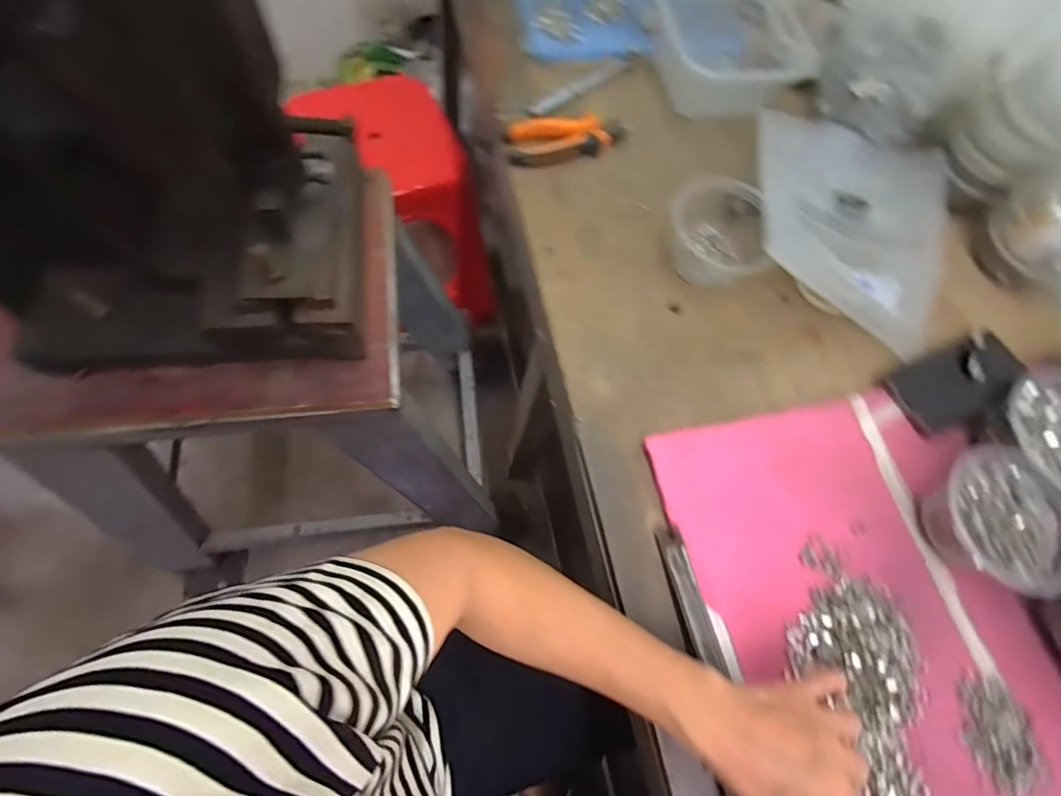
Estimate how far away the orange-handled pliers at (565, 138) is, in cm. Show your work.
Edges: (503, 138), (625, 135)
True size across the line of sight ≈ 14.3 cm
Size in pixels = √((625 − 503)² + (138 − 135)²) = 122 px
Focal length ≈ 490 px
Distance from the camera = focal length × true size ÷ size in pixels = 490 × 14.3 ÷ 122 = 57.4 cm
